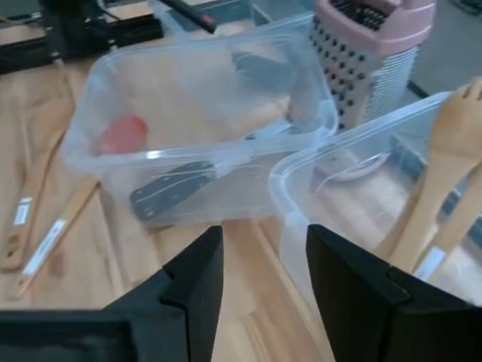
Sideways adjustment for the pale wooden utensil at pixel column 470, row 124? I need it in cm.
21.4 centimeters right.
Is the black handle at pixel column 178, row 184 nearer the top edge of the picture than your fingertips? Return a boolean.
True.
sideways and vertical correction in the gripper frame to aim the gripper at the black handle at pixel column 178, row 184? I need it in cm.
7.4 centimeters left, 6.8 centimeters down.
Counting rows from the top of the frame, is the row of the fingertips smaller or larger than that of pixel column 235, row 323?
Smaller.
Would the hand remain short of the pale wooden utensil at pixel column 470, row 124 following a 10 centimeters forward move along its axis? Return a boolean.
True
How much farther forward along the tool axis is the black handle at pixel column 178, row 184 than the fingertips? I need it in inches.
Around 8.7 inches.
